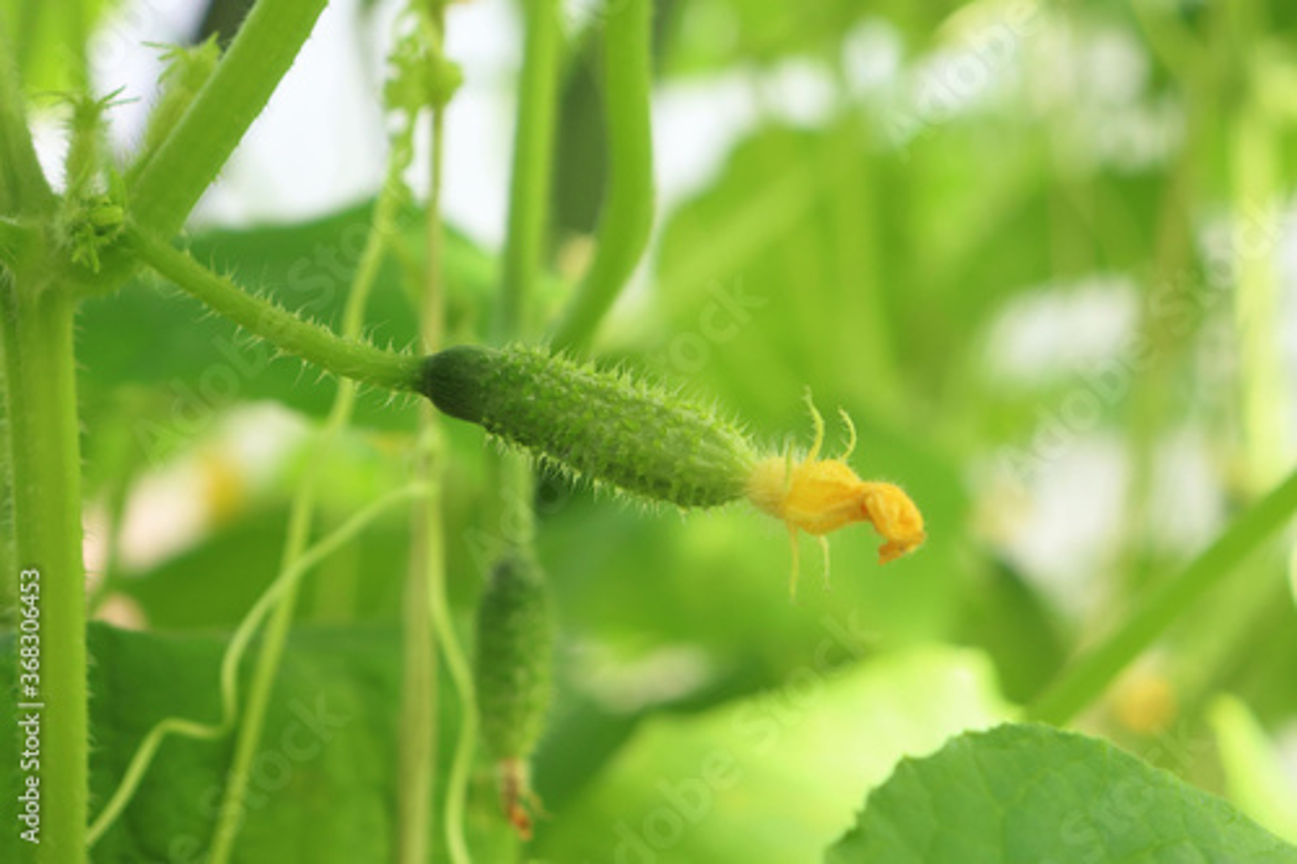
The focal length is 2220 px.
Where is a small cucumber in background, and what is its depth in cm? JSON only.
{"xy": [514, 675], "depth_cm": 35.0}
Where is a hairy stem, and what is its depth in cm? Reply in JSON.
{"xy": [278, 323], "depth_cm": 27.2}
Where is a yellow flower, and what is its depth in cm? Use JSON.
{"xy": [833, 499], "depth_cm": 27.5}
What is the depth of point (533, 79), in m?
0.40
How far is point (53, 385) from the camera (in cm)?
28.4
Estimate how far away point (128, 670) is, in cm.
36.7
